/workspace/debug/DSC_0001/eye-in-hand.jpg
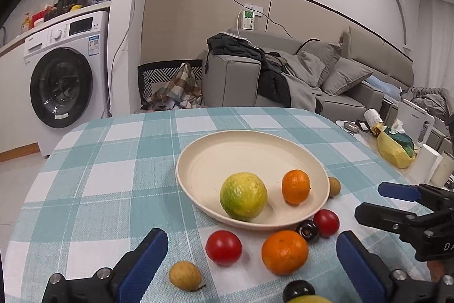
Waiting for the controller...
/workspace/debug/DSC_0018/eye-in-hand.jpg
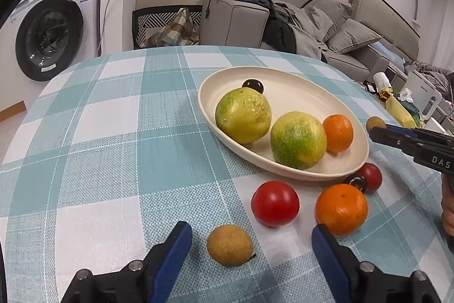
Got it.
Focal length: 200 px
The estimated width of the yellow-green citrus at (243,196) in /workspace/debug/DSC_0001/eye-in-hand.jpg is 46 mm.
